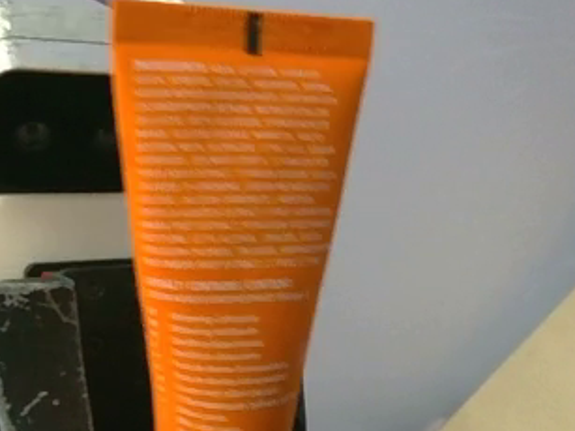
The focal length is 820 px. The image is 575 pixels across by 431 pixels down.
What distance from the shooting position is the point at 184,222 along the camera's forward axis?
0.356ft

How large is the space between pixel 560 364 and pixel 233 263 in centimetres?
60.2

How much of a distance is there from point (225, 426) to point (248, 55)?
0.182ft

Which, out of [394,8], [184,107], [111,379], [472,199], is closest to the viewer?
[184,107]

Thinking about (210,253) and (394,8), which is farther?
(394,8)

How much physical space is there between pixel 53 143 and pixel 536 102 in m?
0.553

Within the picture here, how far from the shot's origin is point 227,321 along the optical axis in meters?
0.114

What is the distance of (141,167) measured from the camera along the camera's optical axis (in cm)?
10.6

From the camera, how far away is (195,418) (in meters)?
0.122

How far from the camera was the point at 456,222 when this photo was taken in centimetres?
69.6

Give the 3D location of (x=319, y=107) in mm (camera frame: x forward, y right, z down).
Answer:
(105, 4, -14)

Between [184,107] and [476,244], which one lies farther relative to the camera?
[476,244]

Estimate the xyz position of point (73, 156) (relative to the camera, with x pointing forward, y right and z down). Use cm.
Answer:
(19.4, -5.1, -1.4)

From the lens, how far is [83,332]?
18.9 cm

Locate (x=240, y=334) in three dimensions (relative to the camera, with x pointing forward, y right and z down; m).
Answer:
(0.115, -0.007, 0.017)

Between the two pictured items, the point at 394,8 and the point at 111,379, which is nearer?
the point at 111,379

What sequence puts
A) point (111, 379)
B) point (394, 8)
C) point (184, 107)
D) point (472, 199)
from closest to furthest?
point (184, 107)
point (111, 379)
point (394, 8)
point (472, 199)

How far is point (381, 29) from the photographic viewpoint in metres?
0.632

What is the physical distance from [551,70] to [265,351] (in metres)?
0.606

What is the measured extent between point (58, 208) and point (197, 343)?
9.6 cm

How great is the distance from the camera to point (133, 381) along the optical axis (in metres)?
0.194

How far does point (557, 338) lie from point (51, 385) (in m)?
0.582

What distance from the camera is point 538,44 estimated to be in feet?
2.158
